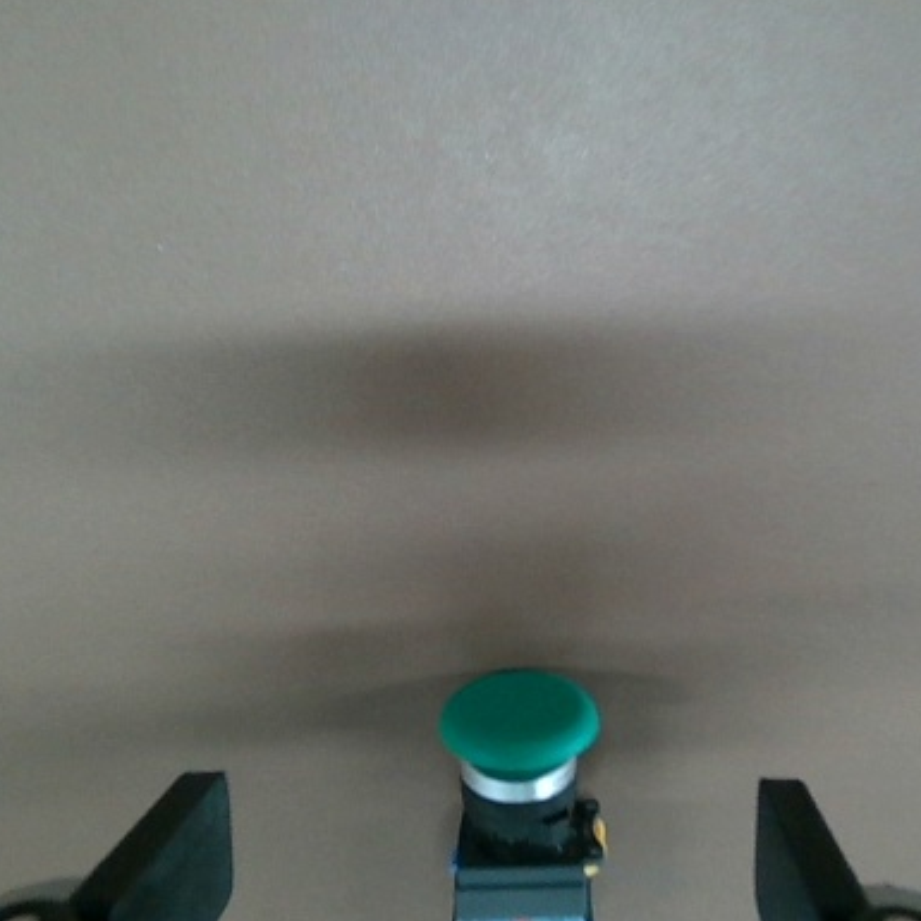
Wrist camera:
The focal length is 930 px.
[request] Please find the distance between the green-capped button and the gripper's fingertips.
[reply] about 2.4 inches
